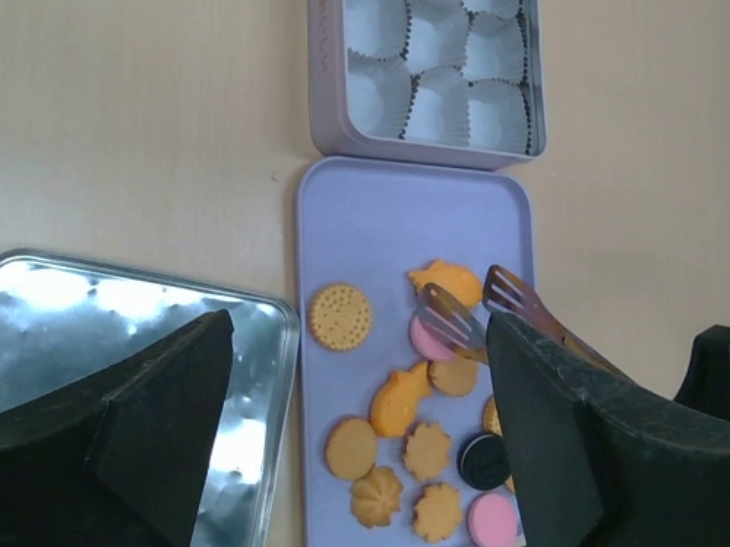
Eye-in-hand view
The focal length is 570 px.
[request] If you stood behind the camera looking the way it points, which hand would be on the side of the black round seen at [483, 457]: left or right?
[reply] right
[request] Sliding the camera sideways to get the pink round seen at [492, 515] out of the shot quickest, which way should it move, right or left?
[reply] left
